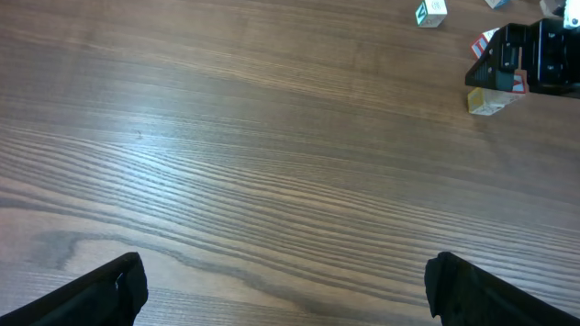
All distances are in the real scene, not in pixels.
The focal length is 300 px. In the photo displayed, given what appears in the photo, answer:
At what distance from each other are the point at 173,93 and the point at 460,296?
39.1 centimetres

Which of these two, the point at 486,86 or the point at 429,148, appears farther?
the point at 429,148

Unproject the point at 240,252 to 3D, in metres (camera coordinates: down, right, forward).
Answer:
(0.104, -0.057, 0.347)

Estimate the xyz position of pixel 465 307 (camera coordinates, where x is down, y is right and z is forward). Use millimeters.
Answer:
(40, 48, 81)

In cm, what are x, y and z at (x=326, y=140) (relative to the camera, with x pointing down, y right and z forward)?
(-3.0, 4.8, 39.3)

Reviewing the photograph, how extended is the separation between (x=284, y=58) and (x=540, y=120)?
38.3 centimetres

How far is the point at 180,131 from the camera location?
1.244 ft

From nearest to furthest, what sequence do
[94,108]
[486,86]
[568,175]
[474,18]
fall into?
[486,86], [94,108], [568,175], [474,18]

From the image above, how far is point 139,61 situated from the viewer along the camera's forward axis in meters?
0.401

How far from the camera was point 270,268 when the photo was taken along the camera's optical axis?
34.5 cm

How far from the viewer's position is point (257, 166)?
37.6cm

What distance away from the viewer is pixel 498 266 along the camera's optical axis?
36.7cm

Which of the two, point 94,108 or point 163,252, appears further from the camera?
point 94,108

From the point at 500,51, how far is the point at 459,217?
200 mm

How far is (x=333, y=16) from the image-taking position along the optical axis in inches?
17.58

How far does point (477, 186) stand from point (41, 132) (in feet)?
1.843

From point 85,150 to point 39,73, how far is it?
12.8cm

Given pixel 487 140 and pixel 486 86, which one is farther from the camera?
pixel 487 140

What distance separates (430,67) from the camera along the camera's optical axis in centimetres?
43.7

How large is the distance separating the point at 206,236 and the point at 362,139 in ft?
0.760

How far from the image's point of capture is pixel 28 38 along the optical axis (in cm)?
39.6

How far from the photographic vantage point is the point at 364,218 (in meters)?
0.370

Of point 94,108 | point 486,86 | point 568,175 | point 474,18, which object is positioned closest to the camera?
point 486,86
